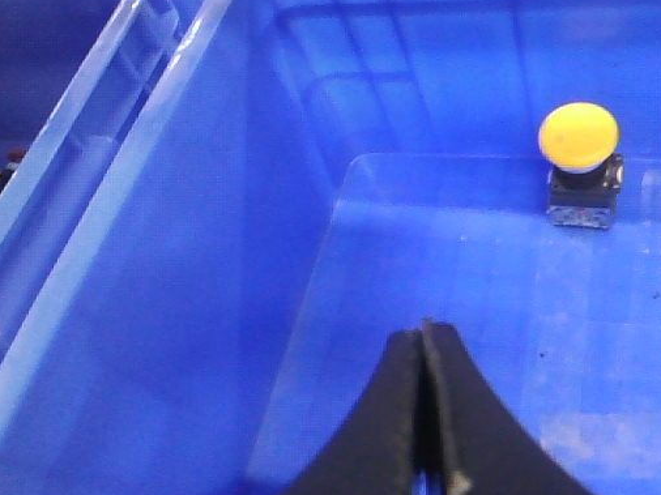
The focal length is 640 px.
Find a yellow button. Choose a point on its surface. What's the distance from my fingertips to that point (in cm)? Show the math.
Where the fingertips would meet: at (424, 375), depth ≈ 11.7 cm
Yellow button: at (579, 133), depth ≈ 30.7 cm
Ahead = object depth - fingertip depth = 30.7 - 11.7 = 19.0 cm
Right of the fingertips ≈ 7.5 cm
Down from the fingertips ≈ -6.4 cm
Distance = √(ahead² + right² + down²) = √(19.0² + 7.5² + (-6.4)²) = 21.4 cm
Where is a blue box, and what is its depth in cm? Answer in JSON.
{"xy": [324, 183], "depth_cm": 39.9}
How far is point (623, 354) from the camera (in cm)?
31.1
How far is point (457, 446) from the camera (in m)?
0.08
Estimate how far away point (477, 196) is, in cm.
39.0
